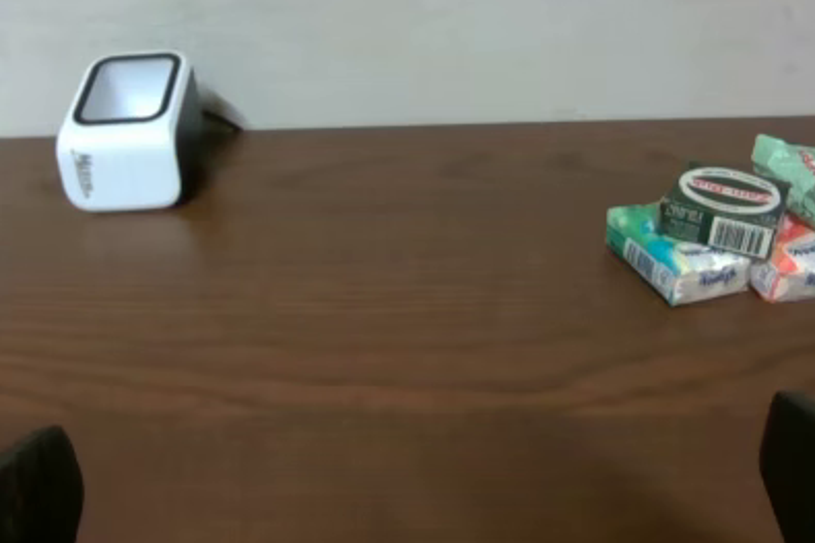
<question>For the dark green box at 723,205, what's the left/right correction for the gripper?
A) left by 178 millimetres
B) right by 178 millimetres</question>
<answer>B</answer>
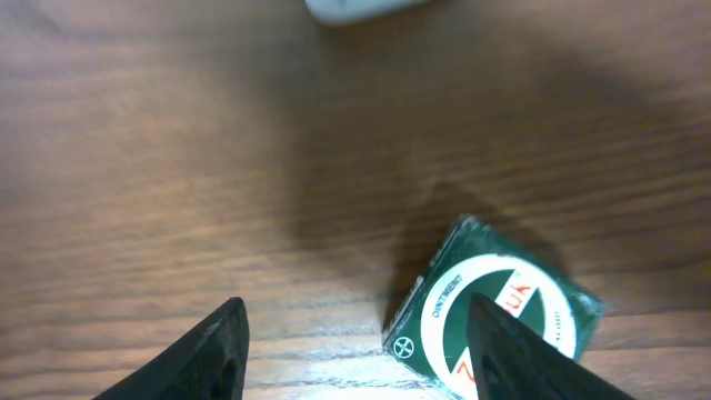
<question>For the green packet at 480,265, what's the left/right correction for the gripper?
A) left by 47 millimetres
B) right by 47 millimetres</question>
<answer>B</answer>
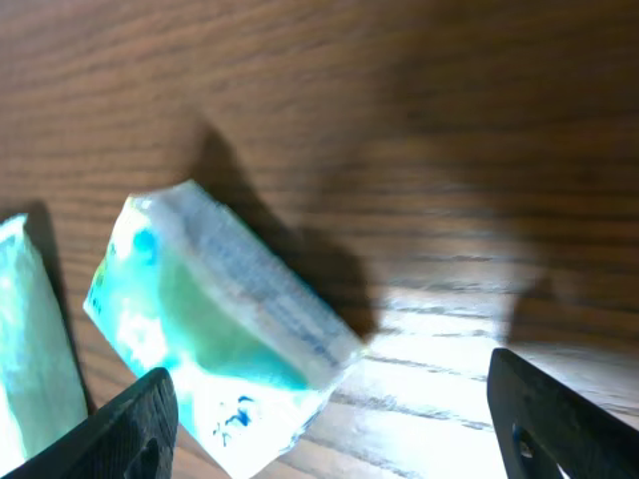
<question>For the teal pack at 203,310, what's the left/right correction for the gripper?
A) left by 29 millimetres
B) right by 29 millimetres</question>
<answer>A</answer>
